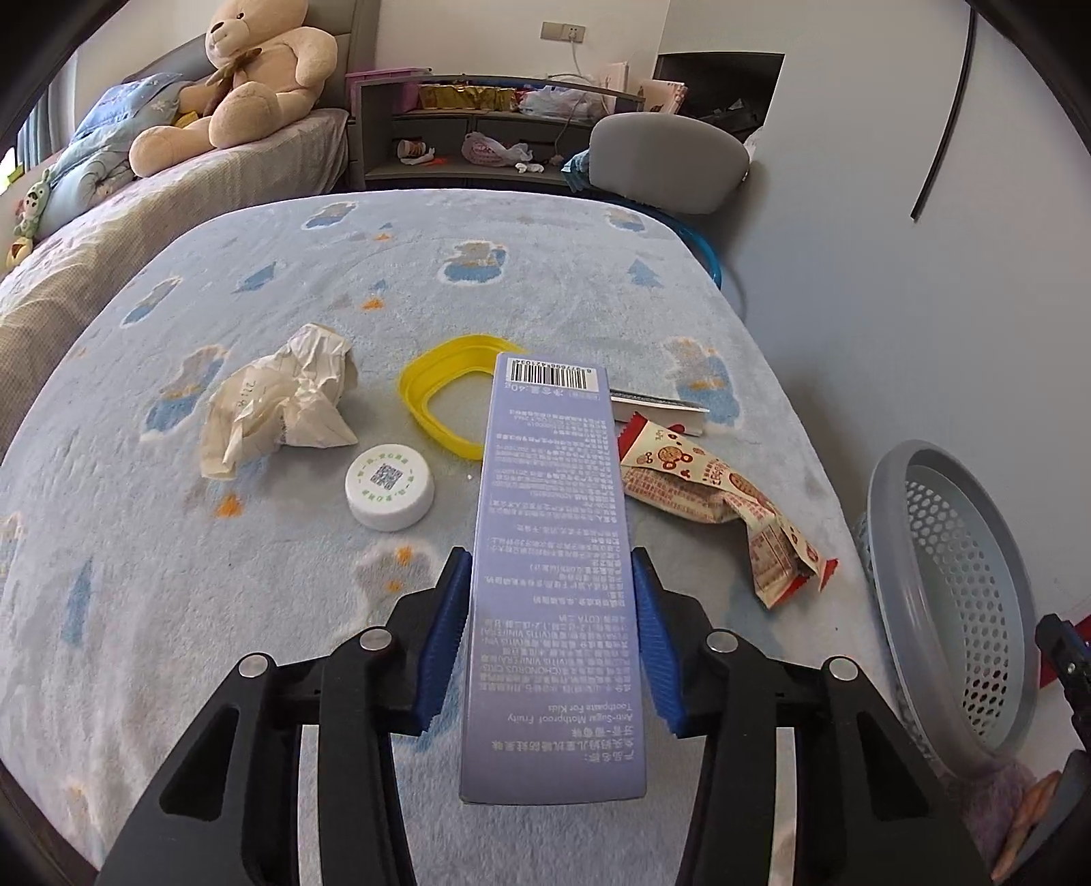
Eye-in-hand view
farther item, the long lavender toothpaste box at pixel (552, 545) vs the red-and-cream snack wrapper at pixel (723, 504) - the red-and-cream snack wrapper
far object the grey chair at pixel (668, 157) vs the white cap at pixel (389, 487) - the grey chair
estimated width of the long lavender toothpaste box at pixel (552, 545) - 4.1 centimeters
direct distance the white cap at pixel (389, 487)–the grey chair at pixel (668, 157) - 85.7 centimeters
